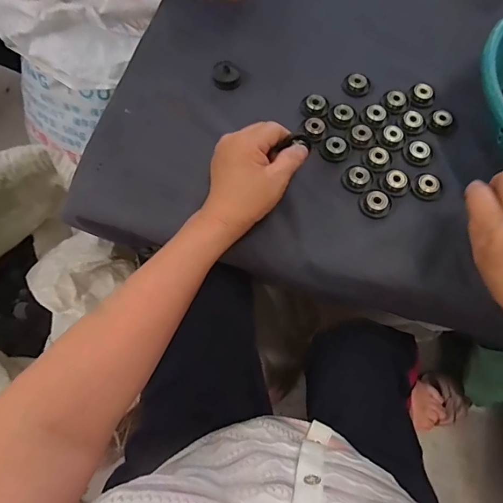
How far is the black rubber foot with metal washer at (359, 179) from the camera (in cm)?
44.9
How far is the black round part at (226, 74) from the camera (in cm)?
51.0
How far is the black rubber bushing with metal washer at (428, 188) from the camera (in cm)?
44.8
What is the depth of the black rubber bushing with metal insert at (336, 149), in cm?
46.5
